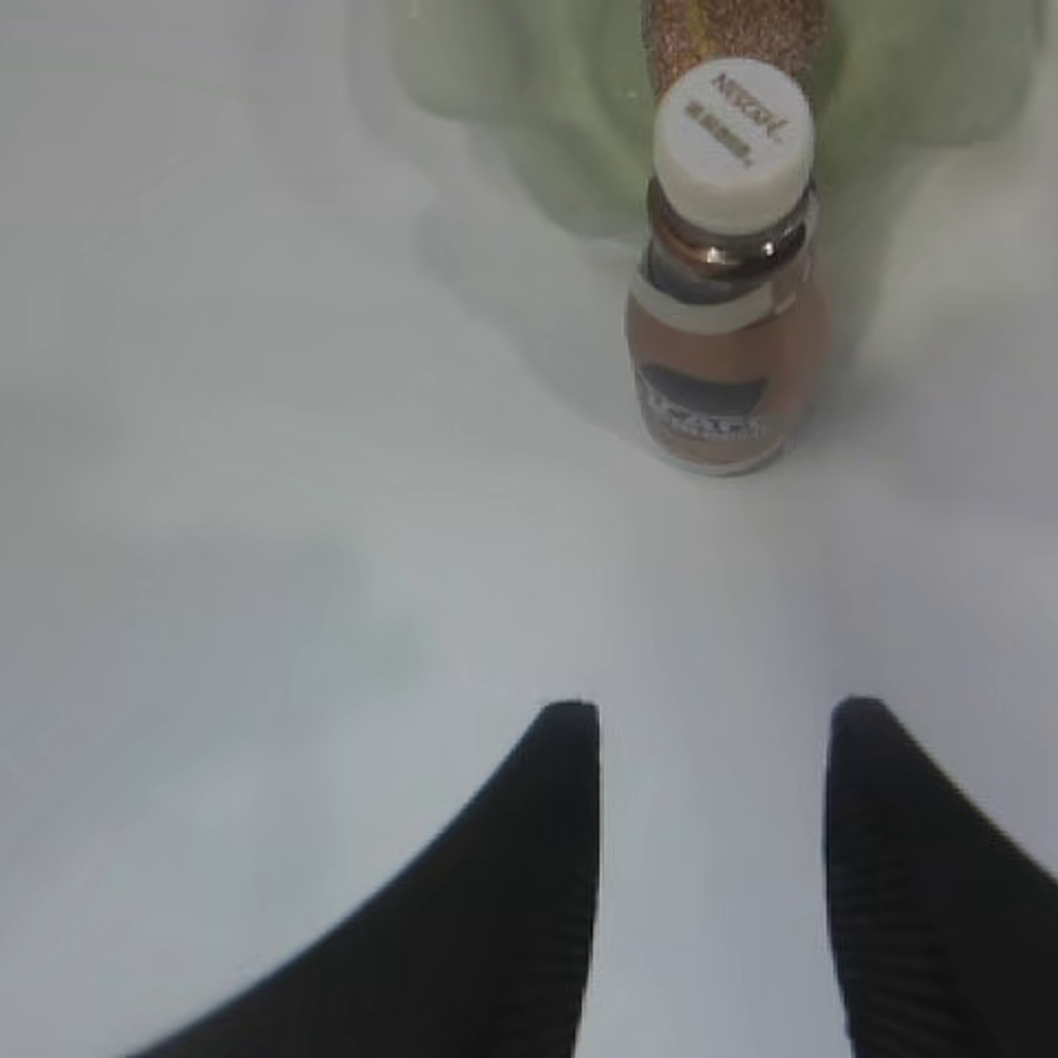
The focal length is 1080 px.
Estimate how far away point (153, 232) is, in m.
0.40
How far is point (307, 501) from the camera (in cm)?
37.0
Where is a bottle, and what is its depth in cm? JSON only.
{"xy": [726, 307], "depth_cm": 25.7}
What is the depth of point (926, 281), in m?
0.39
